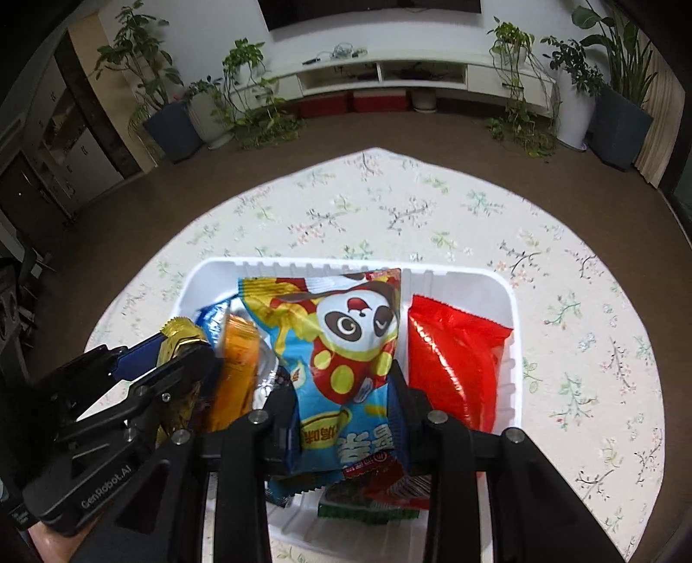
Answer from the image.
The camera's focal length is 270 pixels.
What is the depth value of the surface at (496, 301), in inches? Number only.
6.6

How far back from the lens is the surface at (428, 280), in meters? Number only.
0.184

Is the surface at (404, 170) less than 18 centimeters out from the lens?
no

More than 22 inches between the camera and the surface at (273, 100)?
yes

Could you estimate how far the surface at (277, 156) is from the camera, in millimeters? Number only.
1342

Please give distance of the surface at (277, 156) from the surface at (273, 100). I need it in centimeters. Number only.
46.9

